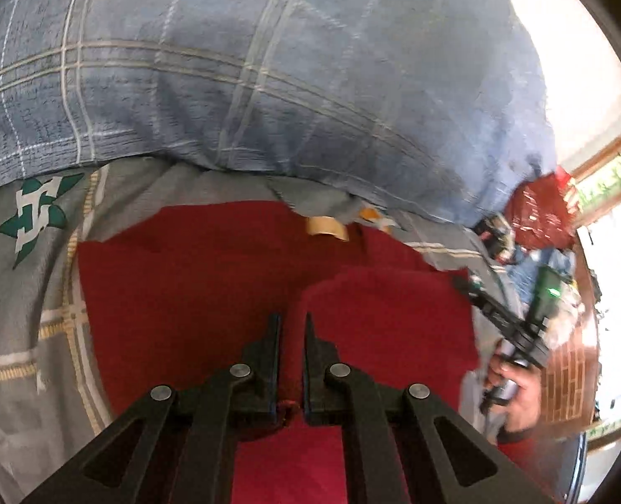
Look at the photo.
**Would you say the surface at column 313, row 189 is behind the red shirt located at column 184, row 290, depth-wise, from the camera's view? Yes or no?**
yes

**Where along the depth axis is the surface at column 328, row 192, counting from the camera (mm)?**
~301 millimeters

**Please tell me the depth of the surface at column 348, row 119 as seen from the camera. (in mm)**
~228 millimeters

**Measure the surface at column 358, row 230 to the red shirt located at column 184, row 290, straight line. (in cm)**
~20.2 centimeters

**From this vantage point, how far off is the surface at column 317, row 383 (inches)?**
~2.9 inches

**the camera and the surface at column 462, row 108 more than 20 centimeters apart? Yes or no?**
yes

